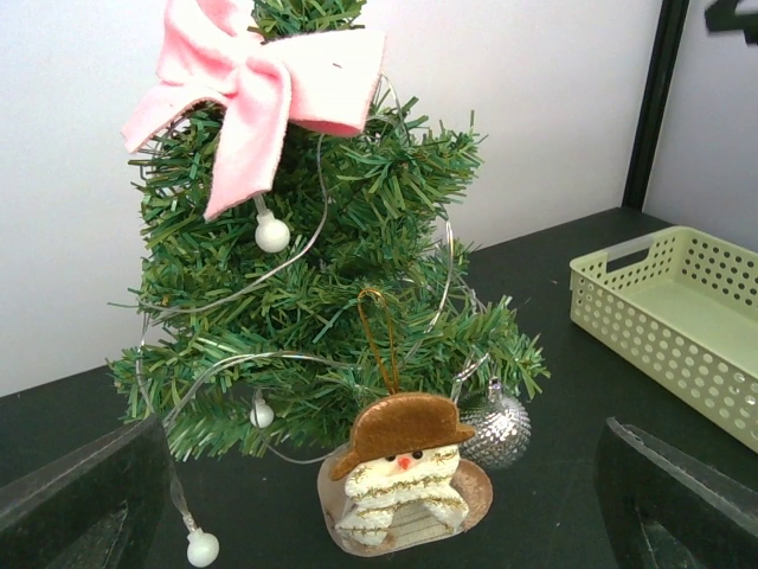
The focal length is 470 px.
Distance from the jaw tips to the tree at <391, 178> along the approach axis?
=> 12.5 centimetres
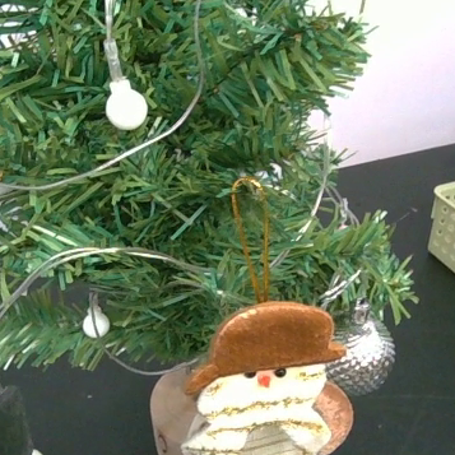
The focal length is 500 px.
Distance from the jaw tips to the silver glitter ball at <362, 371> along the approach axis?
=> 13.3 centimetres
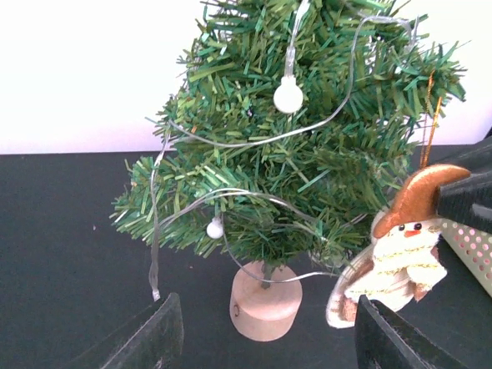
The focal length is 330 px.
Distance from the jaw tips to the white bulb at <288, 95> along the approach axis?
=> 10.3 centimetres
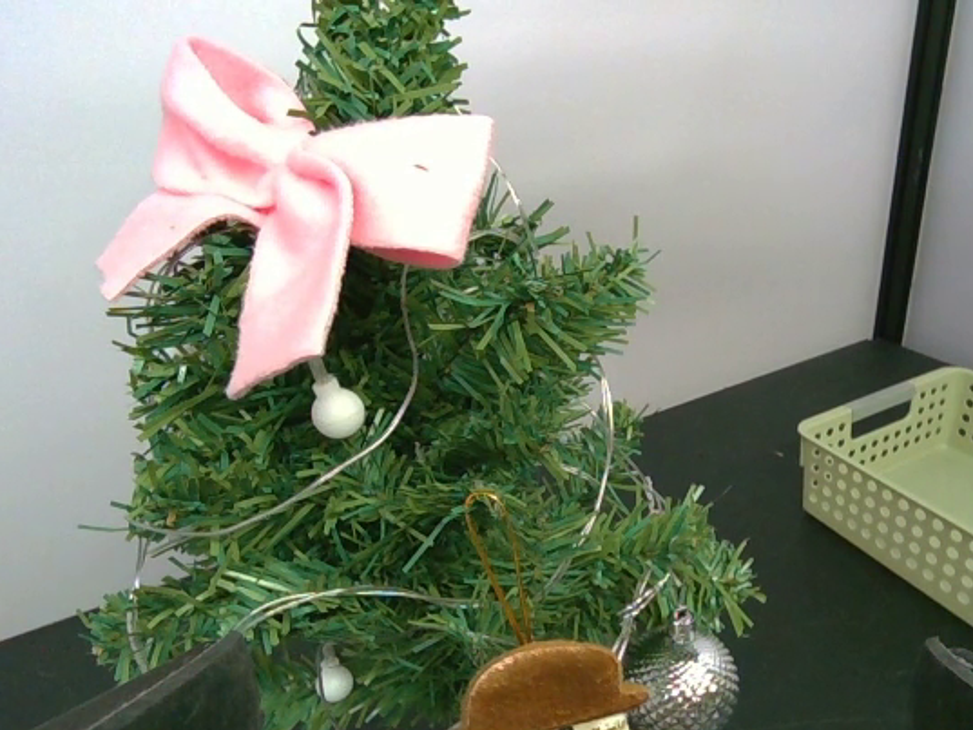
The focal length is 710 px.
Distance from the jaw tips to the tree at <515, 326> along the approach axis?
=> 12.4 centimetres
